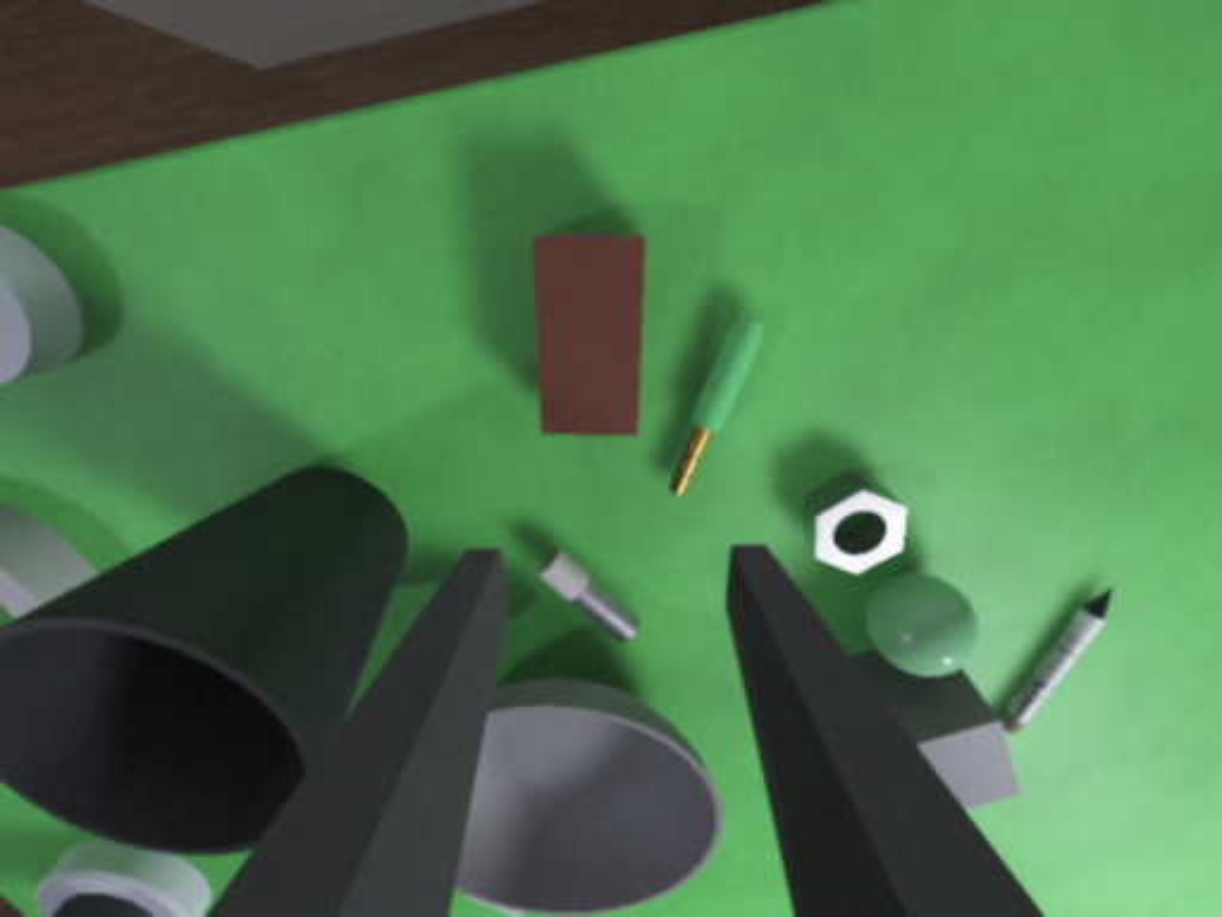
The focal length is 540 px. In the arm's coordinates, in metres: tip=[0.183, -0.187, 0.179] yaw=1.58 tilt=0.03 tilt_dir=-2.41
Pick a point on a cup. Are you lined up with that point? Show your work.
Cup: at (173, 715)
Spot straight below the gripper: (618, 411)
Error right in the picture ≈ -0.146 m
Error up in the picture ≈ -0.088 m
Picture right, in the arm's axes = (cos(yaw), sin(yaw)) = (cos(1.58), sin(1.58)) = (-0.009, 1.000)
Picture up, in the arm's axes = (-sin(yaw), cos(yaw)) = (-1.000, -0.009)
Move = error right * picture right + error up * picture up = -0.146 * (-0.009, 1.000) + (-0.088) * (-1.000, -0.009) = (0.089, -0.145) m
New position = tip + move = (0.183, -0.187) + (0.089, -0.145) = (0.272, -0.332) m
Distance to move = sqrt(0.089^2 + (-0.145)^2) = 0.170 m
Lined up (within 0.02 m)? 0.170 >= 0.02, so no
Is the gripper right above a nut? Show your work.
Nut: at (862, 536)
Spot straight below the gripper: (618, 411)
Error right in the picture ≈ 0.098 m
Error up in the picture ≈ -0.060 m
Picture right, in the arm's axes = (cos(yaw), sin(yaw)) = (cos(1.58), sin(1.58)) = (-0.009, 1.000)
Picture up, in the arm's axes = (-sin(yaw), cos(yaw)) = (-1.000, -0.009)
Move = error right * picture right + error up * picture up = 0.098 * (-0.009, 1.000) + (-0.060) * (-1.000, -0.009) = (0.059, 0.099) m
New position = tip + move = (0.183, -0.187) + (0.059, 0.099) = (0.242, -0.088) m
Distance to move = sqrt(0.059^2 + 0.099^2) = 0.115 m
Lined up (within 0.02 m)? 0.115 >= 0.02, so no
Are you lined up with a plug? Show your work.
Plug: at (719, 392)
Spot straight below the gripper: (618, 411)
Error right in the picture ≈ 0.036 m
Error up in the picture ≈ 0.003 m
Picture right, in the arm's axes = (cos(yaw), sin(yaw)) = (cos(1.58), sin(1.58)) = (-0.009, 1.000)
Picture up, in the arm's axes = (-sin(yaw), cos(yaw)) = (-1.000, -0.009)
Move = error right * picture right + error up * picture up = 0.036 * (-0.009, 1.000) + 0.003 * (-1.000, -0.009) = (-0.003, 0.036) m
New position = tip + move = (0.183, -0.187) + (-0.003, 0.036) = (0.180, -0.151) m
Distance to move = sqrt((-0.003)^2 + 0.036^2) = 0.036 m
Lined up (within 0.02 m)? 0.036 >= 0.02, so no
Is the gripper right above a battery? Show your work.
Battery: at (588, 595)
Spot straight below the gripper: (618, 411)
Error right in the picture ≈ -0.013 m
Error up in the picture ≈ -0.085 m
Picture right, in the arm's axes = (cos(yaw), sin(yaw)) = (cos(1.58), sin(1.58)) = (-0.009, 1.000)
Picture up, in the arm's axes = (-sin(yaw), cos(yaw)) = (-1.000, -0.009)
Move = error right * picture right + error up * picture up = -0.013 * (-0.009, 1.000) + (-0.085) * (-1.000, -0.009) = (0.085, -0.012) m
New position = tip + move = (0.183, -0.187) + (0.085, -0.012) = (0.268, -0.199) m
Distance to move = sqrt(0.085^2 + (-0.012)^2) = 0.086 m
Lined up (within 0.02 m)? 0.086 >= 0.02, so no
